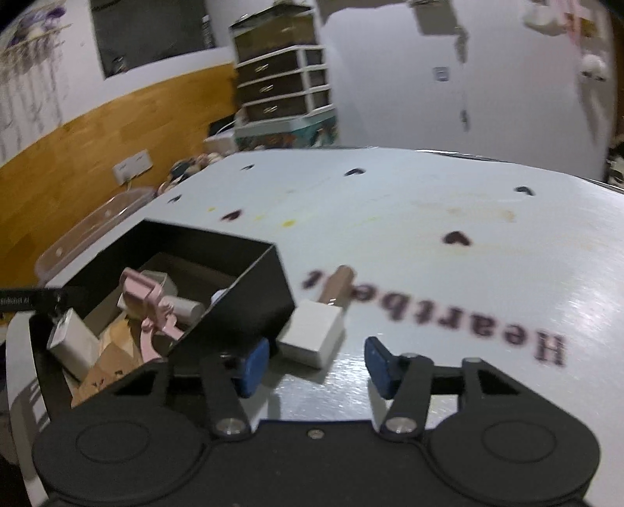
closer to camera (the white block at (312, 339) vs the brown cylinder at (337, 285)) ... the white block
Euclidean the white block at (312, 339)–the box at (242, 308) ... 48 mm
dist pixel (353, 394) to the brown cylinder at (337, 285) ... 84 mm
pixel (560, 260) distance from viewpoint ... 205 mm
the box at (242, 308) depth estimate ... 160 mm
